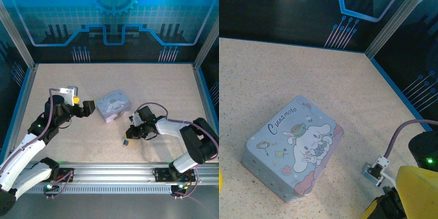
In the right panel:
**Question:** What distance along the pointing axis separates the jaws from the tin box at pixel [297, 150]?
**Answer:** 174 millimetres.

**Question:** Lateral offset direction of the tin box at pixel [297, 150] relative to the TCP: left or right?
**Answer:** Left.

